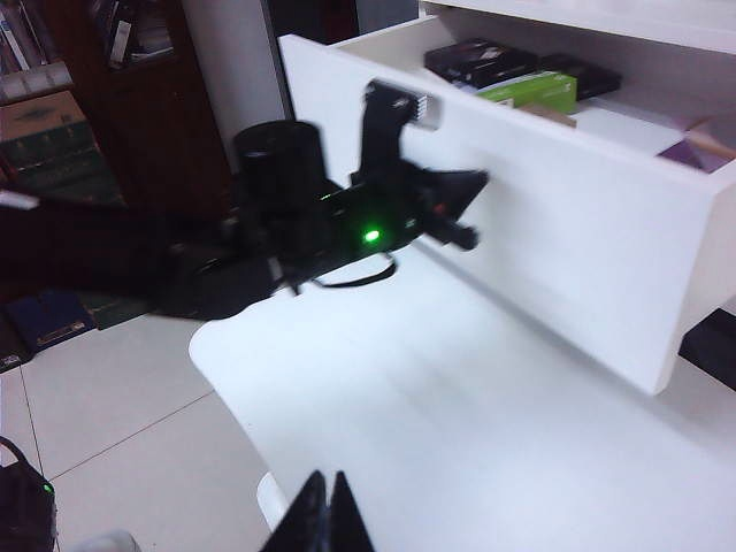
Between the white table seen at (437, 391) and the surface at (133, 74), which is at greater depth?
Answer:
the surface at (133, 74)
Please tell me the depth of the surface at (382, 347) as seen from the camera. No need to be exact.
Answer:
roughly 655 mm
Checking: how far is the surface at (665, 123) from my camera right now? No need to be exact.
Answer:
roughly 593 mm
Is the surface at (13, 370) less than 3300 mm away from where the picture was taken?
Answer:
yes
